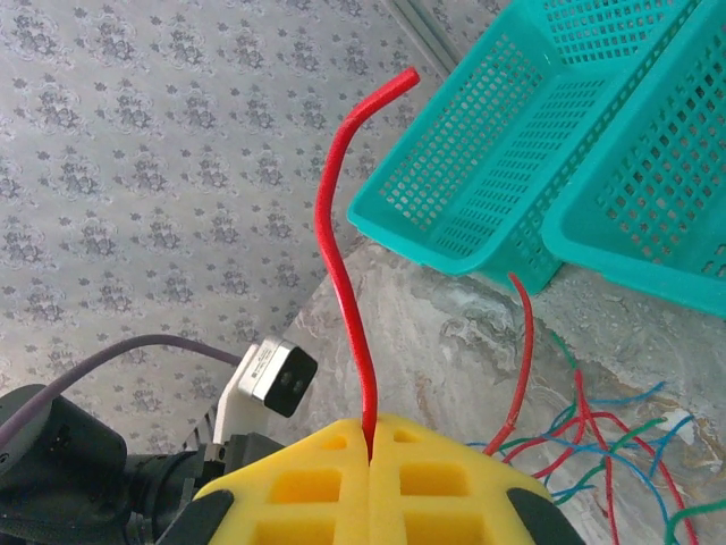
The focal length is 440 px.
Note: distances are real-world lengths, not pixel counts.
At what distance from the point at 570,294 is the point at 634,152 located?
125 mm

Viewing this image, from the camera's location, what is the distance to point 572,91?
0.524 m

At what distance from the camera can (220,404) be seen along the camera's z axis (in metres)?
0.265

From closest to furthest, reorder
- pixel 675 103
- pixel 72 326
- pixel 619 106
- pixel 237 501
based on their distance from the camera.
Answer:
pixel 237 501 < pixel 675 103 < pixel 619 106 < pixel 72 326

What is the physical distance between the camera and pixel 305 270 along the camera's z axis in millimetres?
765

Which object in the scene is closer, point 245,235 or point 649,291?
point 649,291

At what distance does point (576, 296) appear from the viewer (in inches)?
14.42

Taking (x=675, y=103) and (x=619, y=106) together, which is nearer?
(x=675, y=103)

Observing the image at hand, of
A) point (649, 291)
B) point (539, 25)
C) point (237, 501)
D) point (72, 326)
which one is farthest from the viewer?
point (72, 326)

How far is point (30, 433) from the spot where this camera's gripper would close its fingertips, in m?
0.199

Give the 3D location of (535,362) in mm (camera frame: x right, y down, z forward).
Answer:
(140, 73, 360)

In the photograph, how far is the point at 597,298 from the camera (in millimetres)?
352

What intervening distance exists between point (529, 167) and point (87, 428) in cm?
47.4

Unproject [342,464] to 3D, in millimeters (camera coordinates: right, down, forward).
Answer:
(-4, 31, 71)

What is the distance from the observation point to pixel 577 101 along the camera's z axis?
1.658ft

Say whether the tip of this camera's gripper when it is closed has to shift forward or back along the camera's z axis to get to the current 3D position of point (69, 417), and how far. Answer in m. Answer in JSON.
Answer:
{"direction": "forward", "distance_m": 0.131}

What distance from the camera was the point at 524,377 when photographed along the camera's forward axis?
35.7 cm

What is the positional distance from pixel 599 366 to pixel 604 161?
0.476 ft

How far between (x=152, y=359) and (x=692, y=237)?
695 mm

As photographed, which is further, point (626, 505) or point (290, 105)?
point (290, 105)

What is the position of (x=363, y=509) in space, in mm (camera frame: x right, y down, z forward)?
(0, 32, 60)

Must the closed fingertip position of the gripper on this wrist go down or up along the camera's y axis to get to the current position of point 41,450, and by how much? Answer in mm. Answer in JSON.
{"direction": "down", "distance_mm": 47}

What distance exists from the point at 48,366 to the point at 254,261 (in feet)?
1.068

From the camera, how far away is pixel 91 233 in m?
0.610

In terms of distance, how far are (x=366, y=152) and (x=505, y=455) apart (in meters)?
0.562

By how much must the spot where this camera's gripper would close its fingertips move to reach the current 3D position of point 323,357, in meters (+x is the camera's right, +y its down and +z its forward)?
(-0.055, 0.076, 0.493)

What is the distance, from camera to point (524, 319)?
388 millimetres
